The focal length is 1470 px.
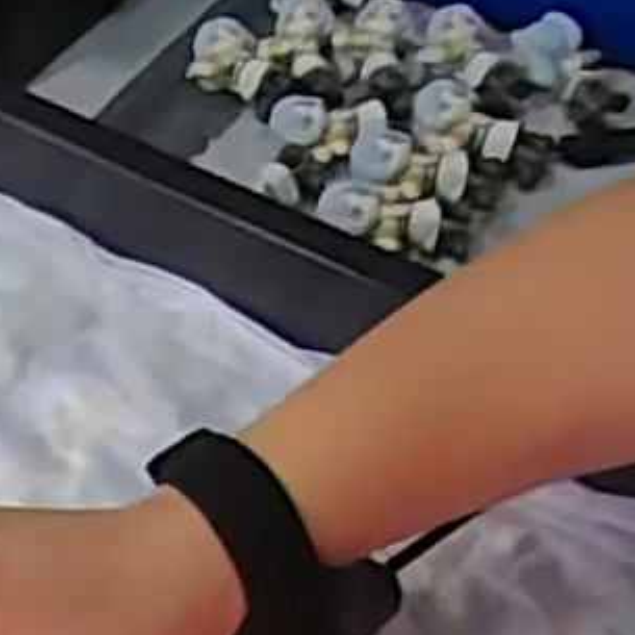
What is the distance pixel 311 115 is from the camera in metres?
0.596

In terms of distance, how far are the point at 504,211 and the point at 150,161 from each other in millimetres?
148

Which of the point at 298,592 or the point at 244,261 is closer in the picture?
the point at 298,592

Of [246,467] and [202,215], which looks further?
[202,215]

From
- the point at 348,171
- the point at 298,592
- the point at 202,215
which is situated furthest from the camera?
the point at 348,171

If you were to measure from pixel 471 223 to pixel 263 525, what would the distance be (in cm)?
23.2

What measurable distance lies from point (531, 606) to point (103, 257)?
20.5cm

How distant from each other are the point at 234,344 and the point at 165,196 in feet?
0.194

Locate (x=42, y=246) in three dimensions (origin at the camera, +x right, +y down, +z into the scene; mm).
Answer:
(-104, -27, 557)

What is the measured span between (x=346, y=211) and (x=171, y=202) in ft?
0.286

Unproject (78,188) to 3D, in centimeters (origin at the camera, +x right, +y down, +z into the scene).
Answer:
(-8.8, -4.7, 53.9)

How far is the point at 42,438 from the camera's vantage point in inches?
20.61

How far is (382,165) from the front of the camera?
0.579 metres

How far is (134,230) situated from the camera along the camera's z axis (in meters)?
0.532

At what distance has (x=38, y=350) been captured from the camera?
1.782ft

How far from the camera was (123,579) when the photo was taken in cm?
34.5

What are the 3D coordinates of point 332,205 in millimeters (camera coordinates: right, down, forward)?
(6, -44, 574)

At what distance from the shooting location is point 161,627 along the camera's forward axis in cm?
34.1

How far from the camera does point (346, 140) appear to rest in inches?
23.36

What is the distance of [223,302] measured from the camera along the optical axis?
0.527m

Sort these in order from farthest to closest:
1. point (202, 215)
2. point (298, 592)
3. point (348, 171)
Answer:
point (348, 171) → point (202, 215) → point (298, 592)

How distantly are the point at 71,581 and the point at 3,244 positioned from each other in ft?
0.828
